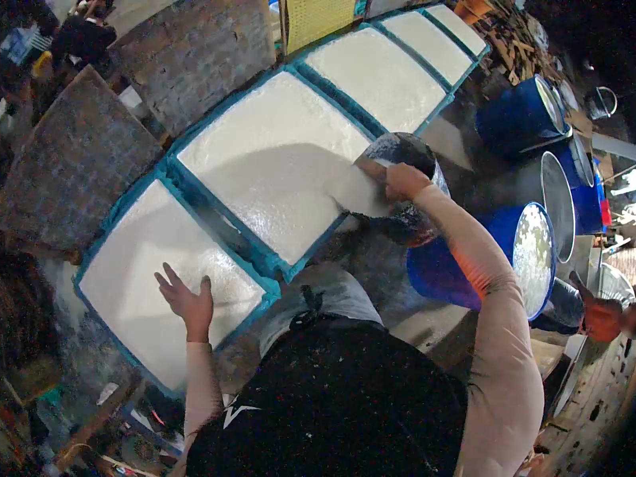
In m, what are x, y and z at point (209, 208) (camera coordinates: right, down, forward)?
(-0.299, -0.084, 0.625)

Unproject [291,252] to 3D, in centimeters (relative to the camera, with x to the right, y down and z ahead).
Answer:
(-7.2, 3.9, 66.9)

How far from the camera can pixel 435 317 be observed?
1.522 meters

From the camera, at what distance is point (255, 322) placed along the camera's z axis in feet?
2.064

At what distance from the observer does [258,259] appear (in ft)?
2.146

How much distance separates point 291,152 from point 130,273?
61.4 centimetres

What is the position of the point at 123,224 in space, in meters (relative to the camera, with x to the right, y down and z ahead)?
(-0.572, -0.043, 0.546)

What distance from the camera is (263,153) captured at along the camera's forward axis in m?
0.671

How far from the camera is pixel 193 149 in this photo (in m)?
0.612

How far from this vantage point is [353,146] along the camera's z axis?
72.3cm

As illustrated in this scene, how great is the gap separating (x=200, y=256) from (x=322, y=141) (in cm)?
49.4

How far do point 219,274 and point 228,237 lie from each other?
106 mm

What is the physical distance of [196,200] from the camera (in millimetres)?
616

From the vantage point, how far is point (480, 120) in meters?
1.820

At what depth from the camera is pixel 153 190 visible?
0.579 metres
